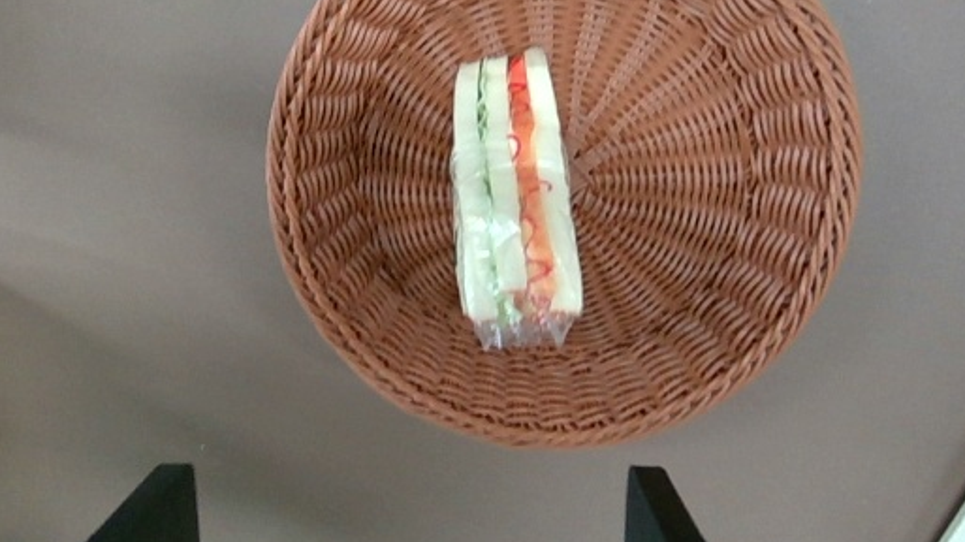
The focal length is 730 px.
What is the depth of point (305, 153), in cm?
37.5
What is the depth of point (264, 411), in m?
0.48
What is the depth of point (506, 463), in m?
0.48
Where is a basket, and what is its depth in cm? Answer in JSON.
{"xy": [698, 63], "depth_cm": 38.2}
